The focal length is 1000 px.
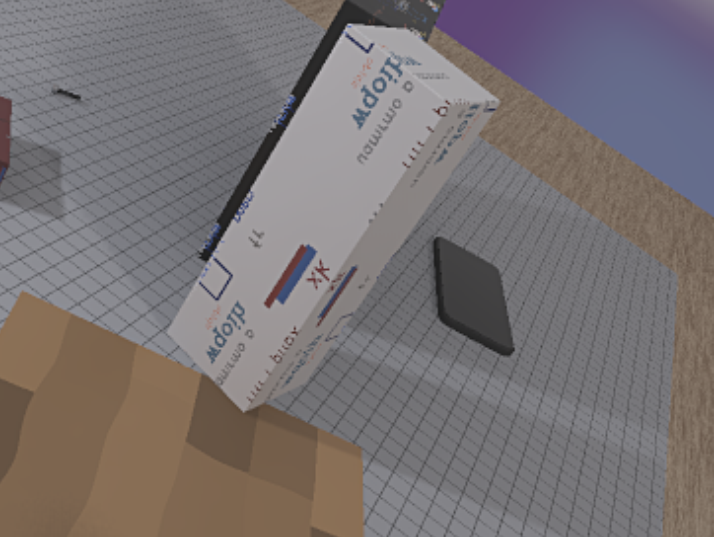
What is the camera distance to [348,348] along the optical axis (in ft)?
2.30

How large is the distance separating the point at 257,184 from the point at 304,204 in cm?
3.2

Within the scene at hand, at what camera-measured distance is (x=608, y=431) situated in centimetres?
81.6

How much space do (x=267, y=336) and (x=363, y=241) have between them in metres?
0.08

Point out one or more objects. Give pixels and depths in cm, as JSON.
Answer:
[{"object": "phone", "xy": [472, 297], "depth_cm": 86.0}]

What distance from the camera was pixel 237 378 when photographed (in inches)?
22.71

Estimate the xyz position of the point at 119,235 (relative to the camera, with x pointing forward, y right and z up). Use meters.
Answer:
(0.656, -0.157, 0.022)

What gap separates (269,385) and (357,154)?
0.15 meters

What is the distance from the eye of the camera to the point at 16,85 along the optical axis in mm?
741

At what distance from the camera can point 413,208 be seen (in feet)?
1.82

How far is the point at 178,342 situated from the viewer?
23.42 inches

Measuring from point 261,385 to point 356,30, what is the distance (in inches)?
8.07

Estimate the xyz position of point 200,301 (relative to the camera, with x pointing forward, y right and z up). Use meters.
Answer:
(0.582, -0.092, -0.019)

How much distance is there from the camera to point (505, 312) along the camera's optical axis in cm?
87.1

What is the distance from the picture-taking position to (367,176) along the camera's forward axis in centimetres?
51.4
